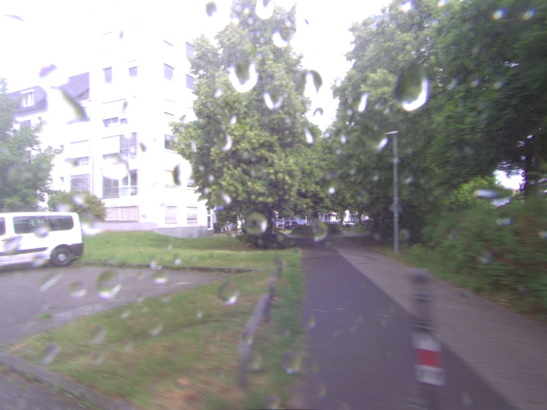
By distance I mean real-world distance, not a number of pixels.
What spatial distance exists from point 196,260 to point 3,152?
509 inches

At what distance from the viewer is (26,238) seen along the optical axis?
11455mm

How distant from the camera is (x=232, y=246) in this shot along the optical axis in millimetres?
19015

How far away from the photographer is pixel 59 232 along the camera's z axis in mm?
12368

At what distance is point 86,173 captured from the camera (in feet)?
105

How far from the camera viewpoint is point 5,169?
1665 cm

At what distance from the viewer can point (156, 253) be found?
48.0ft

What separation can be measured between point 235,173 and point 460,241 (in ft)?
30.4

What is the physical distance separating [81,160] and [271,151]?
2503 cm

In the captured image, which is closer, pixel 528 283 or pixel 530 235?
pixel 530 235

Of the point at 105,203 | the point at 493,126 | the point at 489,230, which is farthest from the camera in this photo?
the point at 105,203

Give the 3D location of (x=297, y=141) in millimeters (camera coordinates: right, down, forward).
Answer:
(1258, -3102, 17191)

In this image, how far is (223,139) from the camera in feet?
52.0

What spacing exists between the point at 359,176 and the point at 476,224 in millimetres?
8462

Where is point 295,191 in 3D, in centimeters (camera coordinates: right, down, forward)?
(89, -52, 1378)

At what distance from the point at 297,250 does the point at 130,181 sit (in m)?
20.1

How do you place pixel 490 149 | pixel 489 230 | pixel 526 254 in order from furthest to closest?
pixel 490 149 > pixel 489 230 > pixel 526 254

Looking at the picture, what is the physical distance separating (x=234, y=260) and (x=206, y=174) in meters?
6.50

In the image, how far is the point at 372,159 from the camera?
15600 millimetres

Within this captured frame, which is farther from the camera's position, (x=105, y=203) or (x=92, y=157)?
(x=92, y=157)

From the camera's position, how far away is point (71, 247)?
12.7m

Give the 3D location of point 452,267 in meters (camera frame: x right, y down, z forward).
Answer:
(4.64, 1.54, 8.55)

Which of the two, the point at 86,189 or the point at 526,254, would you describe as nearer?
the point at 526,254
